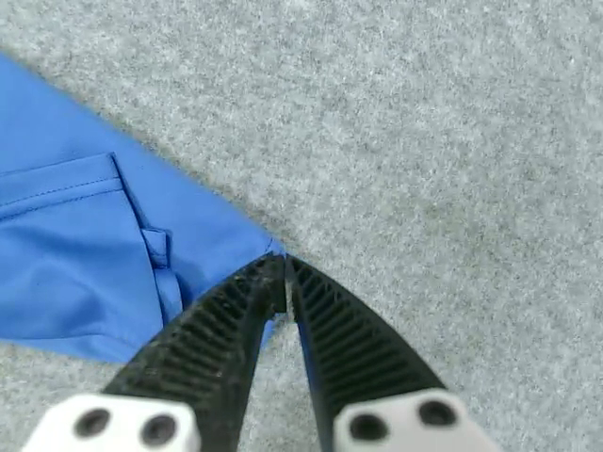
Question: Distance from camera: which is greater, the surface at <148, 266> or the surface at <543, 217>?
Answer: The surface at <543, 217>.

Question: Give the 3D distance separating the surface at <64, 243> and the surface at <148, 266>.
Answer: Around 0.043 meters.

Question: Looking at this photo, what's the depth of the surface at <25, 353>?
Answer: Around 0.222 meters.

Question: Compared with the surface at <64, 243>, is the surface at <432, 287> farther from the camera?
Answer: Yes.

